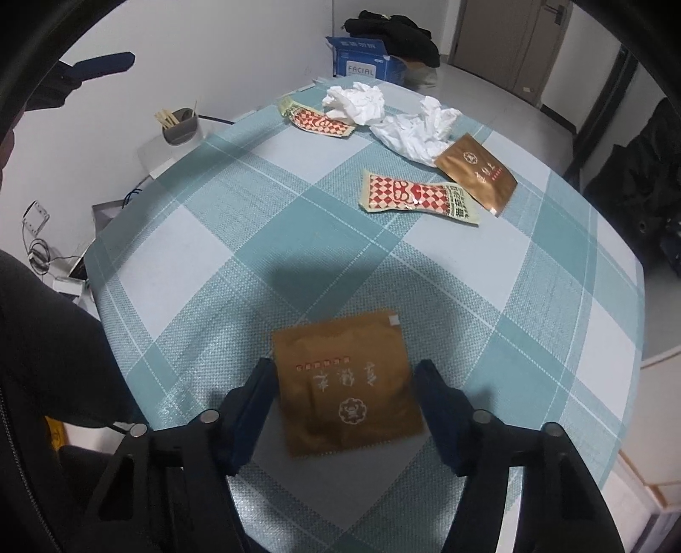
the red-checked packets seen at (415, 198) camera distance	15.2cm
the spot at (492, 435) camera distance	5.8cm
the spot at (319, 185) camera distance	16.4cm
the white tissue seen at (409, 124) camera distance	17.0cm
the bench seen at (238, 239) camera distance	14.7cm
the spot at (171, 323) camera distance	12.4cm
